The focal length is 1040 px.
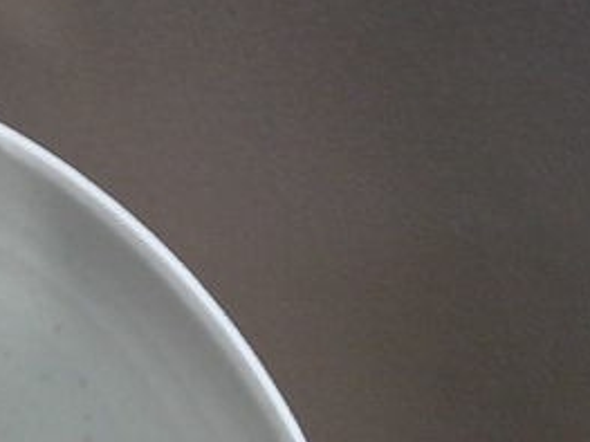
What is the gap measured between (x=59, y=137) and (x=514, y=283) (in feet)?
0.252

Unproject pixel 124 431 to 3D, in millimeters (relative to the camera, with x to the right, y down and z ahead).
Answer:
(-27, 33, 164)

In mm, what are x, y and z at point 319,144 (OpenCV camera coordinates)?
(4, -12, 167)

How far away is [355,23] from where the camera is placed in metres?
0.166

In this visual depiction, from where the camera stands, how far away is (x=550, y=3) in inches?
6.48

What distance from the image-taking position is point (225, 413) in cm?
15.7

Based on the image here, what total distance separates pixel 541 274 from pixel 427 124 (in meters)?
0.030

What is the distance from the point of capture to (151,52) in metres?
0.167

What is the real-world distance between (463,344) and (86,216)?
0.206 feet

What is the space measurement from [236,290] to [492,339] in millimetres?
41

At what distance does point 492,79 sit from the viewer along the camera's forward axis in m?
0.166

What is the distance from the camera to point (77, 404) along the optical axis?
0.540ft

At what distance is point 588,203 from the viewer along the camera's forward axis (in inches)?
6.54

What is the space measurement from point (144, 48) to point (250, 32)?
1.7 centimetres

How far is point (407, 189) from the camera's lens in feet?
0.547

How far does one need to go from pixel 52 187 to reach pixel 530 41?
0.254 ft

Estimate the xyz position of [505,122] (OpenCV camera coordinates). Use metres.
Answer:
(0.033, -0.016, 0.166)

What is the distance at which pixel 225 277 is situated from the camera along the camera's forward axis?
168mm
